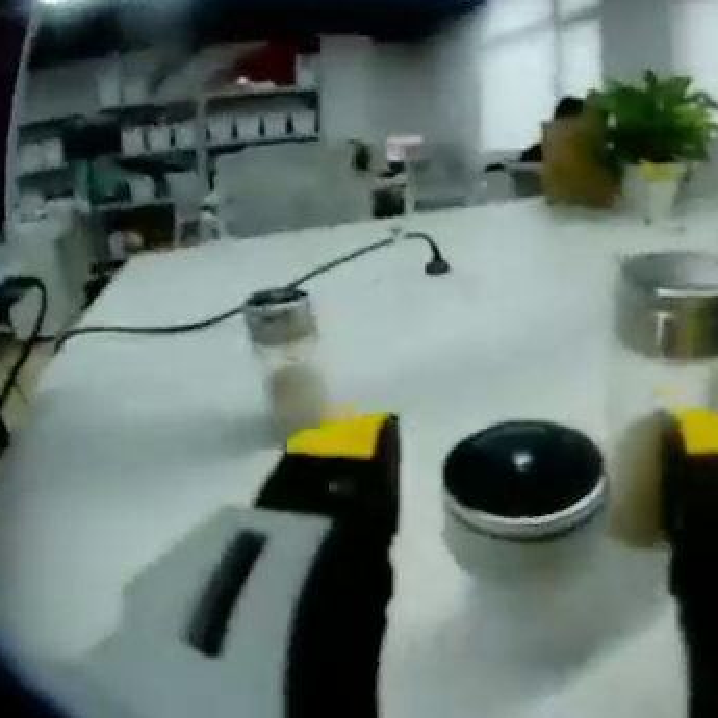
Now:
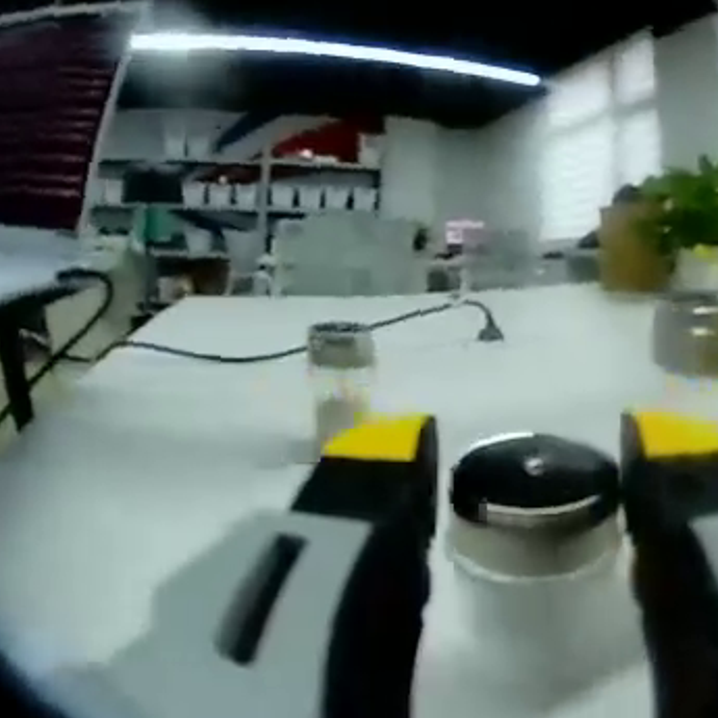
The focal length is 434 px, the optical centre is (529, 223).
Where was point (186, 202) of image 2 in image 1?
[126, 151]
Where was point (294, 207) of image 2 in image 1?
[234, 138]
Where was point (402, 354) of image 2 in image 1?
[351, 295]
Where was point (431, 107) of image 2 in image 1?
[366, 23]
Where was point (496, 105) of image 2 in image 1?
[433, 17]
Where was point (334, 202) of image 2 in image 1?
[273, 129]
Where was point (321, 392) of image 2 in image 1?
[270, 364]
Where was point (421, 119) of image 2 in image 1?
[356, 36]
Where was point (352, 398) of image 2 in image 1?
[302, 365]
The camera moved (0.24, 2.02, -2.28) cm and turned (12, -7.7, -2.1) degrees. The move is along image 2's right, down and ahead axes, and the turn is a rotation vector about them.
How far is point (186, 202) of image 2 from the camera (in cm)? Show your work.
Match in image 1: (126, 151)
Lens distortion: too large to triangulate
Depth ≈ 381.5 cm
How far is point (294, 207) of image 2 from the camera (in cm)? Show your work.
Match in image 1: (234, 138)
Lens distortion: too large to triangulate
Depth ≈ 450.6 cm
